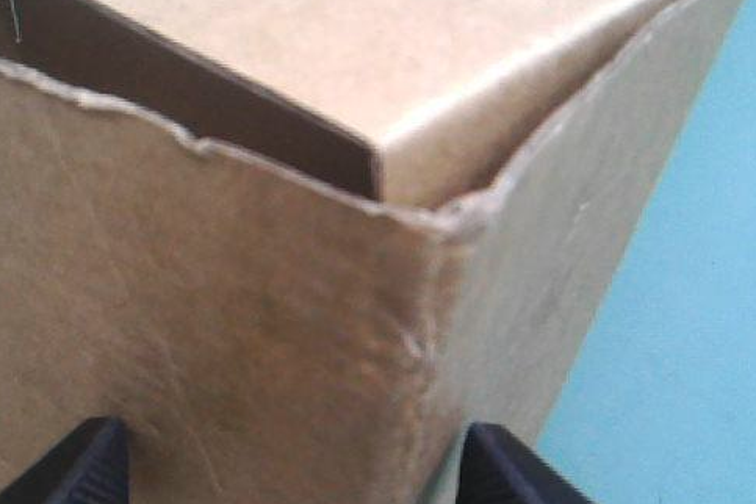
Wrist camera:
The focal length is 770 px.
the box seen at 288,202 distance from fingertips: 5.7 centimetres
